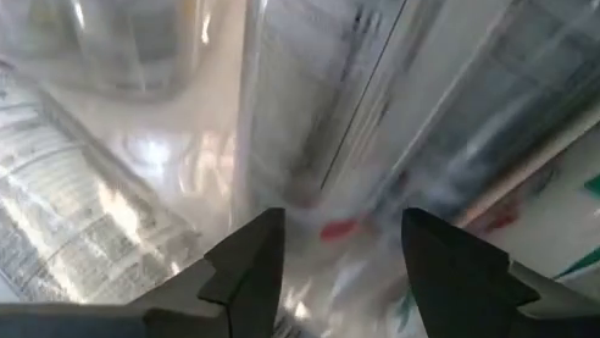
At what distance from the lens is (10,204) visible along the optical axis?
0.11 metres

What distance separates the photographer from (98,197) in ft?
0.39

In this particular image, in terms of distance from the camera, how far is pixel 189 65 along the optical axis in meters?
0.21

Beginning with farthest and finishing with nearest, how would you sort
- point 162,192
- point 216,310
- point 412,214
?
point 162,192 > point 412,214 > point 216,310

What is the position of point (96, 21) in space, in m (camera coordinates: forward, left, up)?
(0.168, 0.086, 0.063)

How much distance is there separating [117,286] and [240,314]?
0.06m

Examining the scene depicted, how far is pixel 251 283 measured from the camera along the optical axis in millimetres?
70

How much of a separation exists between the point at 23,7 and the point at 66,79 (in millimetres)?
36

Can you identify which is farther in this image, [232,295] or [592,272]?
[592,272]

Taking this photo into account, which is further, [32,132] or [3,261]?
[32,132]

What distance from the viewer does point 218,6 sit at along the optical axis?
0.25 metres

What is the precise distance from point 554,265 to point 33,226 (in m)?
0.13

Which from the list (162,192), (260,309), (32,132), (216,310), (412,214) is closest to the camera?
(216,310)

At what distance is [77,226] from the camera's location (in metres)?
0.11

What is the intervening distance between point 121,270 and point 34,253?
2.2 cm

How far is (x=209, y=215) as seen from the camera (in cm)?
17.6

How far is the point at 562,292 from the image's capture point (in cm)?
6.2

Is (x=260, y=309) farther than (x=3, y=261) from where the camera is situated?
No

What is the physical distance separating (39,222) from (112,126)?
0.296 feet

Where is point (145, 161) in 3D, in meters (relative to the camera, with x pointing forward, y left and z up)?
(0.185, 0.071, 0.003)

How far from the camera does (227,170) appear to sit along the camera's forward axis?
190 mm

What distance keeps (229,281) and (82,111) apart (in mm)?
164

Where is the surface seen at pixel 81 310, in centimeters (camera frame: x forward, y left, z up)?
(3.6, 2.0, -1.3)
